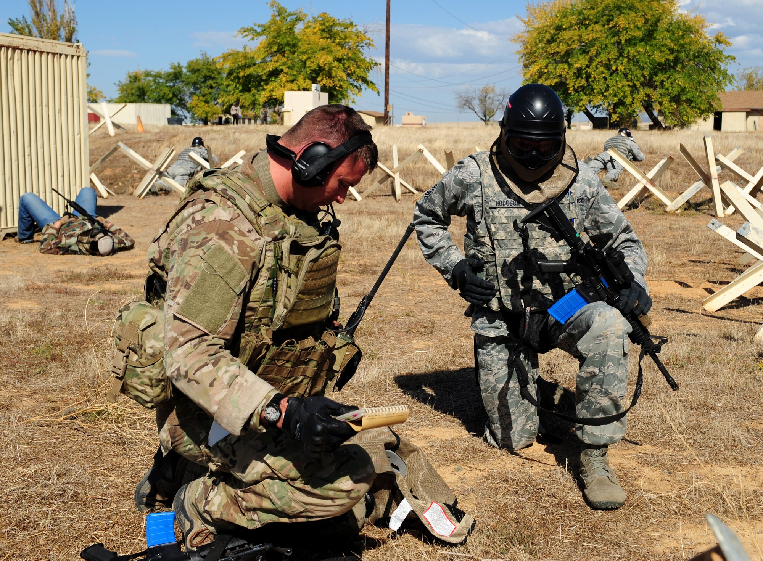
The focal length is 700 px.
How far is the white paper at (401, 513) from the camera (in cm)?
330.1
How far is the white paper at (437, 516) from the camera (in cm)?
326.6
